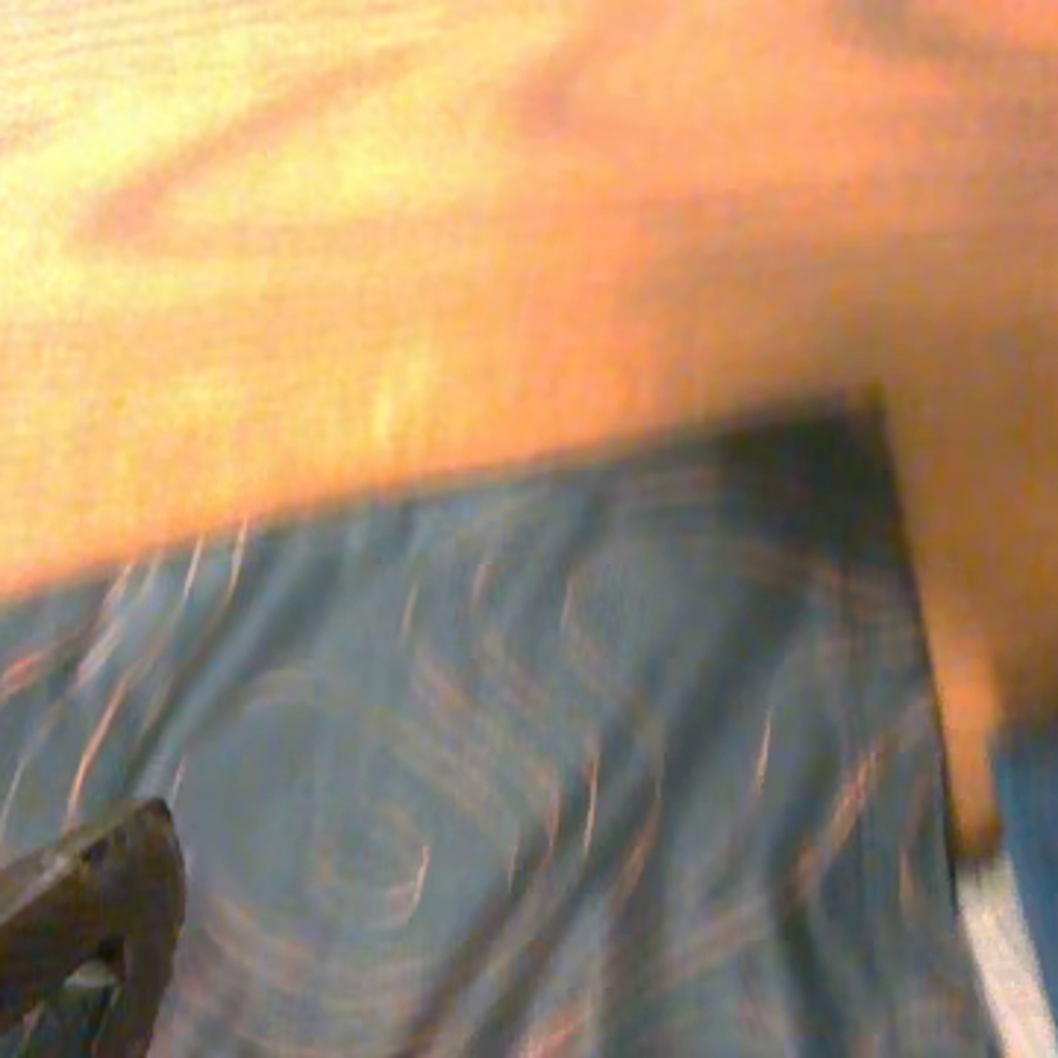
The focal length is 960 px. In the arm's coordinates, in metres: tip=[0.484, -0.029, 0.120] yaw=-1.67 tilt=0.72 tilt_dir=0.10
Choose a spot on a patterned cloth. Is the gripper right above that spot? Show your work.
Patterned cloth: at (521, 718)
Going straight down, the gripper lands at: (732, 827)
Error right in the image ~ -0.051 m
Error up in the image ~ 0.025 m
Image right, in the arm's axes = (cos(yaw), sin(yaw)) = (cos(-1.67), sin(-1.67)) = (-0.099, -0.995)
Image up, in the arm's axes = (-sin(yaw), cos(yaw)) = (0.995, -0.099)
Move = error right * image right + error up * image up = -0.051 * (-0.099, -0.995) + 0.025 * (0.995, -0.099) = (0.030, 0.048) m
Target = tip + move = (0.484, -0.029) + (0.030, 0.048) = (0.514, 0.019) m
Length of the move = sqrt(0.030**2 + 0.048**2) = 0.057 m
Lined up (within 0.02 m)? 0.057 >= 0.02, so no
